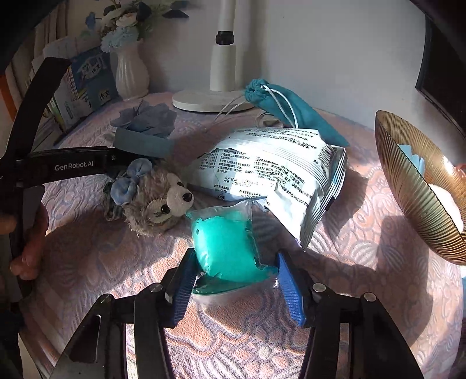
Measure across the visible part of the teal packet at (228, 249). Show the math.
Physical size ≈ 5.4 cm
Opposite edges: (220, 206), (236, 289)
Apparent size = √((236 - 220)² + (289 - 206)²) = 85 px
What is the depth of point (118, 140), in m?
0.121
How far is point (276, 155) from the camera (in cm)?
11.2
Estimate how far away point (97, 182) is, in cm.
16.7
